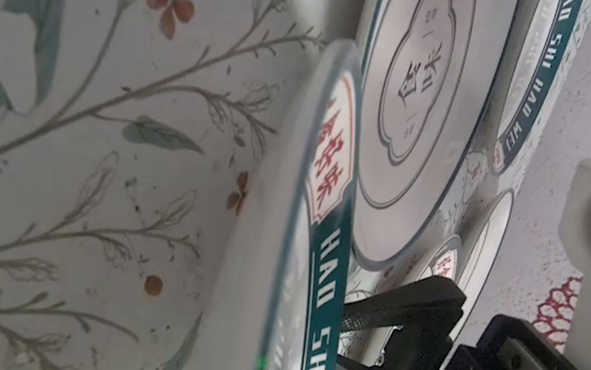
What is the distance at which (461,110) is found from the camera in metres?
0.330

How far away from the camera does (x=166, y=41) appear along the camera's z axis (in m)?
0.116

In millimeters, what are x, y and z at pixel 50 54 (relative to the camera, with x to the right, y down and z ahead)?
(-47, -23, 92)

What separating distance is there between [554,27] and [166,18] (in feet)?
1.411

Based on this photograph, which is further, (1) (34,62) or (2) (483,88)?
(2) (483,88)

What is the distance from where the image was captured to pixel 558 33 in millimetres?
473

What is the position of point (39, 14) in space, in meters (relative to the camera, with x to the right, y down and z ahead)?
(-0.047, -0.029, 0.088)

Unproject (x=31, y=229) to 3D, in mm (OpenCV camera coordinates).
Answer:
(-56, 8, 95)

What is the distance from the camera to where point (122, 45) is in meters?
0.106

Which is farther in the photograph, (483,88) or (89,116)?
(483,88)

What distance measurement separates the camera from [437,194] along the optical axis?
1.096ft

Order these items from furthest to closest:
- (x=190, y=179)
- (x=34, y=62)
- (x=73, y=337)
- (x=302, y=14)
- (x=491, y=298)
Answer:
(x=491, y=298) → (x=302, y=14) → (x=190, y=179) → (x=73, y=337) → (x=34, y=62)

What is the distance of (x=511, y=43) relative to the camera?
0.364m

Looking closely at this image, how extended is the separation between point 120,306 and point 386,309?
123 millimetres

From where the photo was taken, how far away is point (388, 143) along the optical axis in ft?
0.800

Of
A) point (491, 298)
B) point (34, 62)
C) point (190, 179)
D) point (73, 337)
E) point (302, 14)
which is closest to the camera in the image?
point (34, 62)

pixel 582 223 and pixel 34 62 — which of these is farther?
pixel 582 223

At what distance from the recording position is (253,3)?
0.140m

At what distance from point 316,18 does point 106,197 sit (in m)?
0.092

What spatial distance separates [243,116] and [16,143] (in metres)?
0.071

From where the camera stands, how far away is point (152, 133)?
11.9cm

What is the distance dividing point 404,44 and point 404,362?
0.130 metres

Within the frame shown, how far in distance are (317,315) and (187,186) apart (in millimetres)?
69
